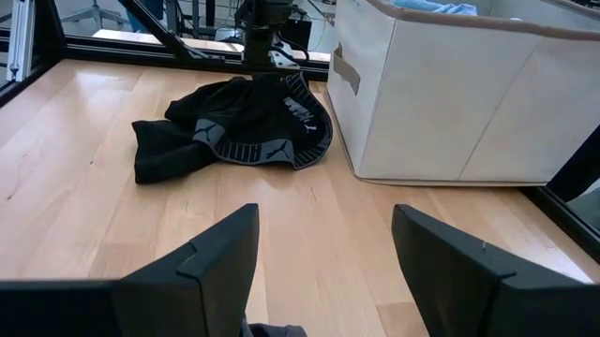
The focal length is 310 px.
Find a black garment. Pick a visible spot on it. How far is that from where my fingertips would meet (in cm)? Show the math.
Where the fingertips would meet: pixel (330, 219), depth ≈ 10.9 cm
Black garment: pixel (230, 131), depth ≈ 38.0 cm
Ahead = object depth − fingertip depth = 38.0 − 10.9 = 27.1 cm
Right of the fingertips ≈ -9.9 cm
Down from the fingertips ≈ -6.3 cm
Straight-line distance = √(ahead² + right² + down²) = √(27.1² + (-9.9)² + (-6.3)²) = 29.5 cm
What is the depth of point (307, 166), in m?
0.40
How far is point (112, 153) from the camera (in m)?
0.36
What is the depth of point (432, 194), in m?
0.40
